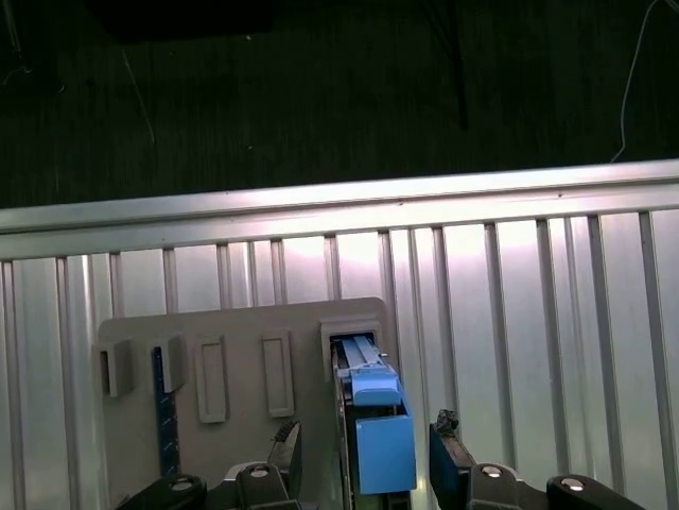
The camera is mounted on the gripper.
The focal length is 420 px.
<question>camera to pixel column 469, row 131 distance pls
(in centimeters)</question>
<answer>112.6 cm</answer>
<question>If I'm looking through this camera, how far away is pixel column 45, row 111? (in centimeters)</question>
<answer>111.2 cm</answer>
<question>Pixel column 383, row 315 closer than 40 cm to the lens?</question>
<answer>Yes</answer>
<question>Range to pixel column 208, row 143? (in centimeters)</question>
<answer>111.1 cm</answer>
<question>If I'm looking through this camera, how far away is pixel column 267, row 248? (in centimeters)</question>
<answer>30.7 cm</answer>
